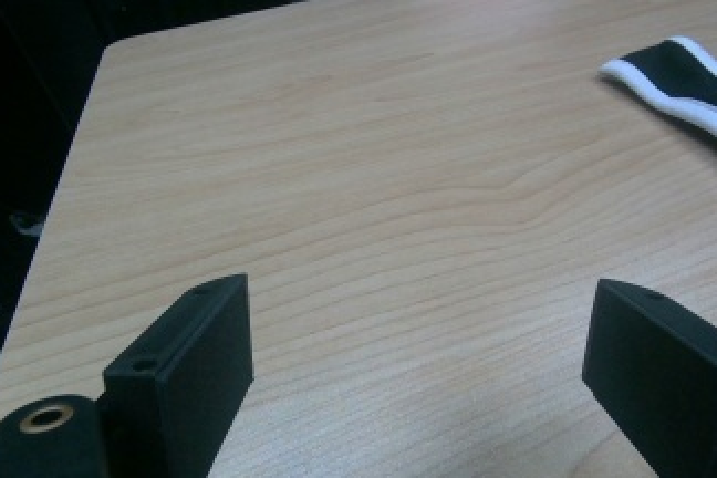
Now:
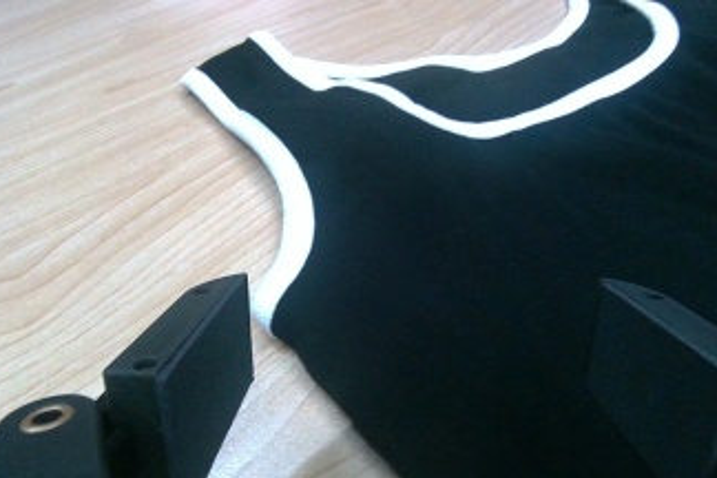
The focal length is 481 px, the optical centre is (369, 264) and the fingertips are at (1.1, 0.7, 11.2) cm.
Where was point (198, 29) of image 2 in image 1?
[589, 31]
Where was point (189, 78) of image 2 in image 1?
[612, 66]
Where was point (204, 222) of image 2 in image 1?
[660, 180]
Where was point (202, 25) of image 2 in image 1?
[592, 28]
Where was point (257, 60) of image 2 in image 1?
[681, 58]
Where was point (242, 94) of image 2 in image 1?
[673, 84]
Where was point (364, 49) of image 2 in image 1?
out of view
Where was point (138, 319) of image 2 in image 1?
[623, 240]
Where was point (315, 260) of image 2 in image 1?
out of view
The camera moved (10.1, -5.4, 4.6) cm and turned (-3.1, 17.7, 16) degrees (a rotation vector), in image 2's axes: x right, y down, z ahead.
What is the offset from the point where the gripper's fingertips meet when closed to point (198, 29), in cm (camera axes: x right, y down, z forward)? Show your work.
In image 1: (589, 31)
Lens distortion: small
With the camera's turn undone = (589, 31) rotated by (3.1, -17.7, -16) degrees = (361, -15)
Parallax in x = 361 − 198 = 163 px
Pixels from centre = 361 − 369 = -8 px
Depth = (focal length × move right − pixels from centre × move ahead) ÷ parallax = (481 × 10.1 − (-8) × 4.6) ÷ 163 = (4858.1 − (-36.8)) ÷ 163 = 4894.9 ÷ 163 = 30.0 cm
Right of the camera ≈ -10.8 cm
Down from the camera ≈ -14.9 cm
From the fingertips = (right, down, depth) − fingertips = (-10.8, -14.9, 30.0) − (1.1, 0.7, 11.2) = (-11.9, -15.6, 18.8) cm
Between the fingers? no
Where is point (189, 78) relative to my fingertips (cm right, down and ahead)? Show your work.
In image 1: (612, 66)
Lens distortion: small
With the camera's turn undone = (612, 66) rotated by (3.1, -17.7, -16) degrees = (390, 16)
Parallax in x = 390 − 189 = 201 px
Pixels from centre = 390 − 369 = 21 px
Depth = (focal length × move right − pixels from centre × move ahead) ÷ parallax = (481 × 10.1 − 21 × 4.6) ÷ 201 = (4858.1 − 96.6) ÷ 201 = 4761.5 ÷ 201 = 23.7 cm
Right of the camera ≈ -9.0 cm
Down from the camera ≈ -9.3 cm
From the fingertips = (right, down, depth) − fingertips = (-9.0, -9.3, 23.7) − (1.1, 0.7, 11.2) = (-10.1, -10.0, 12.5) cm
Between the fingers? no
